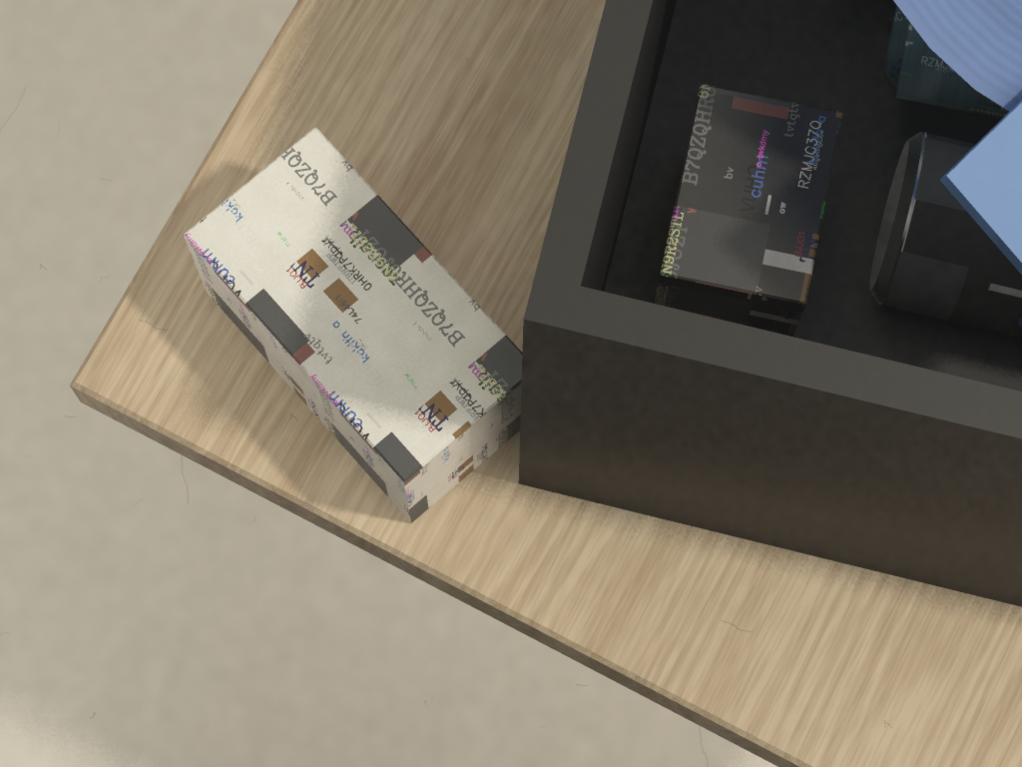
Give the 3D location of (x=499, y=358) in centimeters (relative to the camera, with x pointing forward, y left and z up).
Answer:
(85.2, 0.4, 0.9)

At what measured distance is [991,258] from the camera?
0.871 m

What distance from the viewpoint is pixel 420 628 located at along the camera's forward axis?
1.574 meters

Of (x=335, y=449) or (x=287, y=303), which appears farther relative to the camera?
(x=335, y=449)

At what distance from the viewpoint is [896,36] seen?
877 millimetres

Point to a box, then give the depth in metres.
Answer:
[361, 323], 0.856 metres

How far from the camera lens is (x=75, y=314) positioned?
1628mm

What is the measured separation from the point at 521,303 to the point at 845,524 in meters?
0.163

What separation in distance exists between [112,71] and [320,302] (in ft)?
2.829

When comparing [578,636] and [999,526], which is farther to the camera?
[578,636]

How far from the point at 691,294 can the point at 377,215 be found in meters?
0.116

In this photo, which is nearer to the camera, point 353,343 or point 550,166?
point 353,343

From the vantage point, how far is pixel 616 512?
0.912 meters

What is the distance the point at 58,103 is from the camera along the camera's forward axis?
1.667m

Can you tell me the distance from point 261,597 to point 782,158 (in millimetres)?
787

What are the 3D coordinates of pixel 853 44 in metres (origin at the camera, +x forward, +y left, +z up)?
(0.958, -0.136, 0.134)

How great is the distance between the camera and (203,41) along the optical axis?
1.679 m

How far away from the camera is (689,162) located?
2.851 ft
